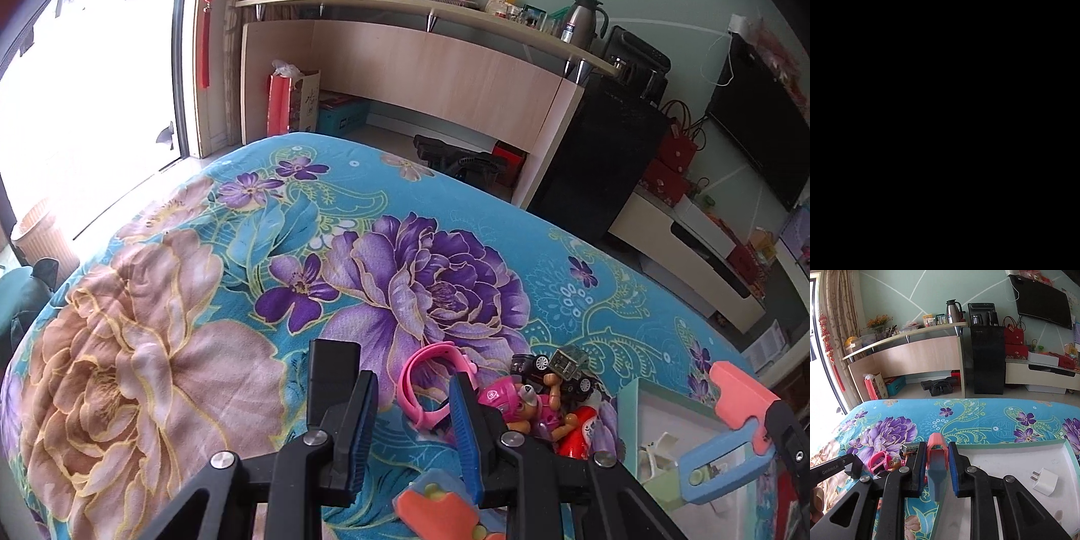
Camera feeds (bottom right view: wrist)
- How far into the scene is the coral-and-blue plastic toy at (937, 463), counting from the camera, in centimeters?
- 10.1 centimeters
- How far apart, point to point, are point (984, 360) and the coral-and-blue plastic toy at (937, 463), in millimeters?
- 1208 millimeters
